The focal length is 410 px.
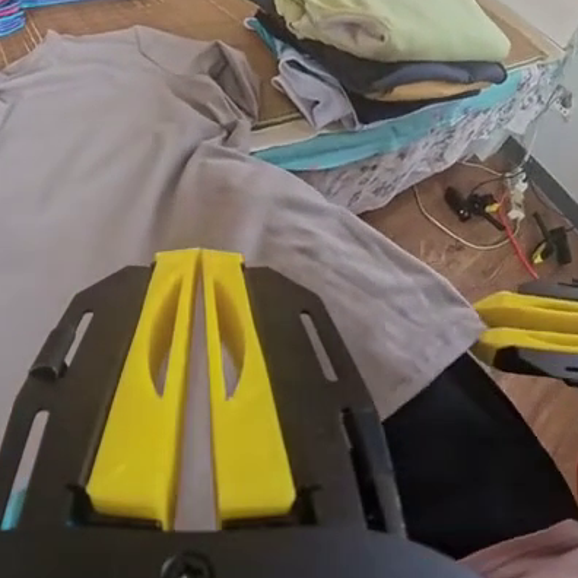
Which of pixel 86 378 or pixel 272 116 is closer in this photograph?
pixel 86 378

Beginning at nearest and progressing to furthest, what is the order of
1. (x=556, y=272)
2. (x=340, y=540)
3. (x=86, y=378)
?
1. (x=340, y=540)
2. (x=86, y=378)
3. (x=556, y=272)

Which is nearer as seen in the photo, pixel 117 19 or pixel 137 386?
pixel 137 386

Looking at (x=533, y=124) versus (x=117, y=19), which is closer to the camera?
(x=117, y=19)

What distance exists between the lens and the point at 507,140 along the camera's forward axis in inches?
58.39

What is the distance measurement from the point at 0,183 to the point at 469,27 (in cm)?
64.4

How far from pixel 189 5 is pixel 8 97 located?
1.355 ft

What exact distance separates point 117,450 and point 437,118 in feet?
2.453

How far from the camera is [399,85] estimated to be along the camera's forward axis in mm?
468

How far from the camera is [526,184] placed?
140.6cm

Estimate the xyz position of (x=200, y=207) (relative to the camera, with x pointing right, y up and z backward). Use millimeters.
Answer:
(-73, 68, -333)

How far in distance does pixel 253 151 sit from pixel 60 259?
0.821ft

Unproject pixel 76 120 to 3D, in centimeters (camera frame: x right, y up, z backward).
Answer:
(-23.3, 18.9, -39.3)

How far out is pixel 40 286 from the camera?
0.922 ft

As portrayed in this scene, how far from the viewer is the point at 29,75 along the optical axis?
0.403 m

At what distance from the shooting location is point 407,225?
1.199 meters

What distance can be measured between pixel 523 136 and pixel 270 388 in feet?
5.643

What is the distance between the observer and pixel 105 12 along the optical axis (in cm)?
55.3

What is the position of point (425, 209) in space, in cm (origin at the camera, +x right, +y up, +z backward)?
(43.1, 23.8, -125.1)

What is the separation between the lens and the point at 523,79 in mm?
918

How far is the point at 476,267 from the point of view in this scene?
1212 millimetres

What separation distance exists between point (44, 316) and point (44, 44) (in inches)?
16.28

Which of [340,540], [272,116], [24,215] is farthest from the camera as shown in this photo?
[272,116]
